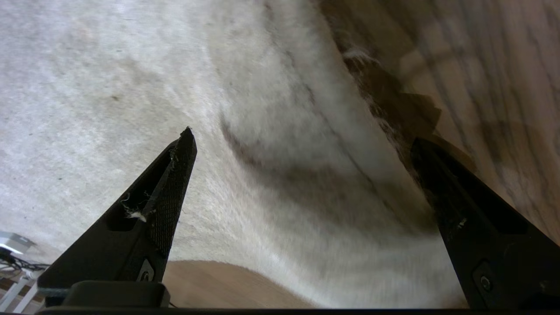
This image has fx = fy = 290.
Operator: Quick one: depth of the spot at (112,162)? Use a full sentence.
Robot: The spot at (112,162) lies at roughly 312 millimeters from the camera.
Operator: Is the spot at (206,254) less than 300 millimeters from the camera? Reply YES or NO.
Robot: NO.
Operator: Verify: the spot at (156,117) has smaller depth from the camera than the spot at (73,178). Reply YES or NO.
Robot: YES.
Operator: Depth to the spot at (145,103), please. Use a full sentence.
Robot: From the viewpoint of this photo, the spot at (145,103) is 230 millimeters away.
Operator: Is the spot at (93,177) in excess of 670 millimeters from the lens? Reply YES or NO.
Robot: NO.
Operator: Give me the depth of the spot at (68,238). Use a full sentence.
Robot: In this image, the depth of the spot at (68,238) is roughly 613 millimeters.
Operator: Estimate the true distance between the spot at (93,177) and the spot at (145,103). Use a full sentence.
Robot: In the real scene, the spot at (93,177) and the spot at (145,103) are separated by 187 millimeters, point to point.
